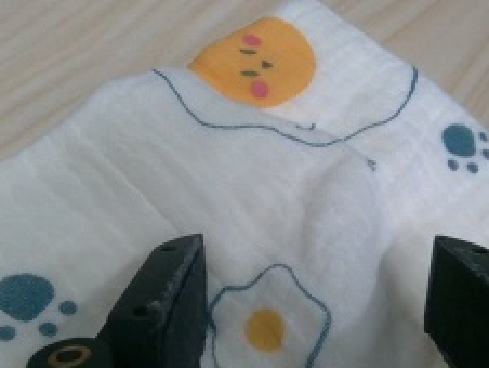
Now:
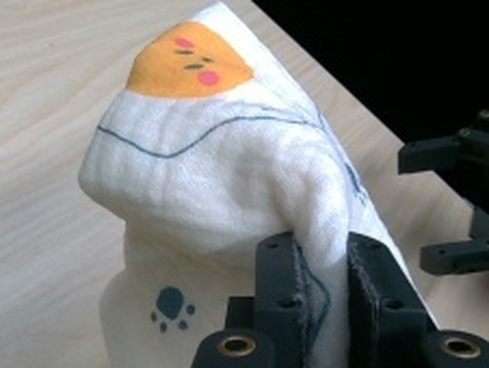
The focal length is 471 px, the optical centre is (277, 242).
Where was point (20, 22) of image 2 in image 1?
out of view
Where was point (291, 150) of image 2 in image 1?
moved
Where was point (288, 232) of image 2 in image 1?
moved
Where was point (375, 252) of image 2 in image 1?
on the gripper
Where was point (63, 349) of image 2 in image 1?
out of view
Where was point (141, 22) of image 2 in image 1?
out of view
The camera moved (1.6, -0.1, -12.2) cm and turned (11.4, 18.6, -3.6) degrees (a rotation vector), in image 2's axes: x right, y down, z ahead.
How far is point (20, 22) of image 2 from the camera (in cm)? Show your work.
In image 1: out of view, so can't triangulate
Depth by eye ≈ 28.2 cm
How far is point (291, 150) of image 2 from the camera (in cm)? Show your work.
In image 1: it moved, so can't triangulate
Depth by eye ≈ 10.7 cm
